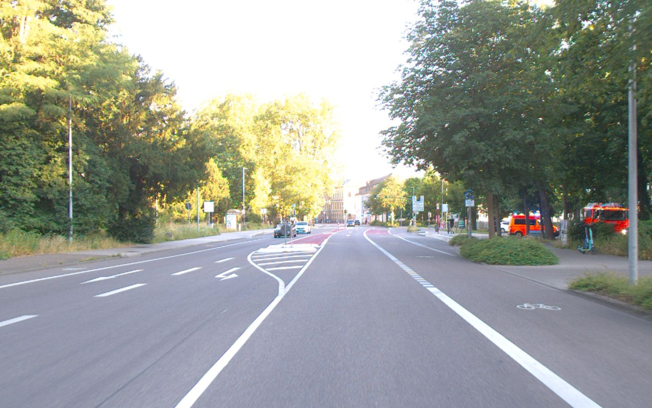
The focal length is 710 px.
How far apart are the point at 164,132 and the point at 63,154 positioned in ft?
26.4

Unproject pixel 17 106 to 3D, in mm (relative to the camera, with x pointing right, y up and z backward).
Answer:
(-13648, 4118, -32417)

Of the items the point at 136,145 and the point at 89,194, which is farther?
the point at 136,145

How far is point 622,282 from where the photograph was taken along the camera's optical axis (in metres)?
14.4

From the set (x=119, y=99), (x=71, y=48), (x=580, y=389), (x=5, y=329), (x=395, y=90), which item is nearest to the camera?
(x=580, y=389)

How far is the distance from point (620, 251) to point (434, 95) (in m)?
10.6

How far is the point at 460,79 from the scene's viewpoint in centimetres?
2899

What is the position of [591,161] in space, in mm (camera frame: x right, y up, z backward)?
(12564, 1898, -33267)

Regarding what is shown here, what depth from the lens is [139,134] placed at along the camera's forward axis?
46.5 metres

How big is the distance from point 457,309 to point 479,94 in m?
20.6

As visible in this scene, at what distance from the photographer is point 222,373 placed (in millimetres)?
7120

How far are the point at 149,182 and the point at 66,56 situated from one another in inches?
444

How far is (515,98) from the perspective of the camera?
30.6m

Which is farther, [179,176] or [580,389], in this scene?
[179,176]

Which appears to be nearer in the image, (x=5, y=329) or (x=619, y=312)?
(x=5, y=329)

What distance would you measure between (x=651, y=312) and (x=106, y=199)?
3349 centimetres

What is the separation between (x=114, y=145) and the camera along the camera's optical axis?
44.3 meters

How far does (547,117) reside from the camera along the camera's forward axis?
106ft

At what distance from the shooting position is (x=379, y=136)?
3177 cm

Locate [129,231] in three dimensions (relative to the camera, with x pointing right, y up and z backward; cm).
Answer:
(-1229, -167, -4550)

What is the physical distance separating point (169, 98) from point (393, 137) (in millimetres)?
20291

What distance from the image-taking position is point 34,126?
3754cm

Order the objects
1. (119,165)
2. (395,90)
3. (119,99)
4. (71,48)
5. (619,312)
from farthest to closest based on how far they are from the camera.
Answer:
(119,165), (119,99), (71,48), (395,90), (619,312)
